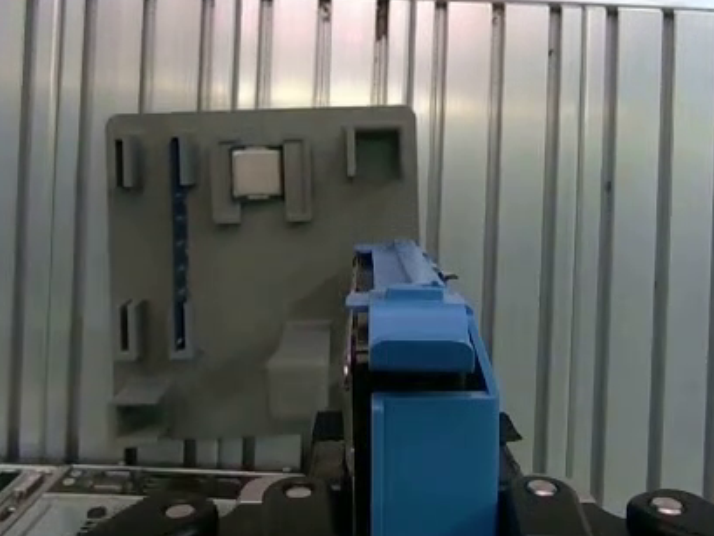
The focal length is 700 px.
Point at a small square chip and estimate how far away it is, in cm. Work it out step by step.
Pixel: (257, 173)
Endpoints: (256, 147), (256, 199)
Span in pixels = 199 - 147 = 52 px
Physical span: about 3.4 cm
Depth = focal length * physical span / span in pixels = 700 * 3.4 / 52 = 45.8 cm
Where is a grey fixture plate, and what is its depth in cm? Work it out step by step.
Pixel: (264, 257)
Endpoints: (257, 437), (264, 109)
Span in pixels = sqrt((264 - 257)^2 + (437 - 109)^2) = 328 px
Physical span: about 21.9 cm
Depth = focal length * physical span / span in pixels = 700 * 21.9 / 328 = 46.7 cm
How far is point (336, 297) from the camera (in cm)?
46.2
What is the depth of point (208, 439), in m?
0.460
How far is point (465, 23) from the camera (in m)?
0.479
